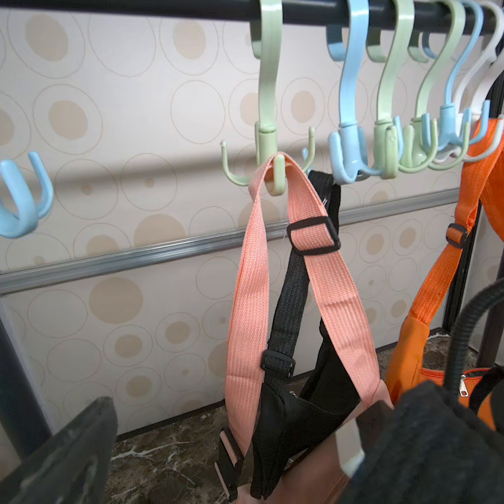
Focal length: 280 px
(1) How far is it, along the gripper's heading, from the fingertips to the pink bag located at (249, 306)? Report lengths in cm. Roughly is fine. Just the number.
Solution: 14
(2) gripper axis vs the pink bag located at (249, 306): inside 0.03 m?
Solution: No
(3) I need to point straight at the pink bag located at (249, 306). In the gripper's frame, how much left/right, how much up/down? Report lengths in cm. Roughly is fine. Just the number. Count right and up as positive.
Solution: (-1, -6)
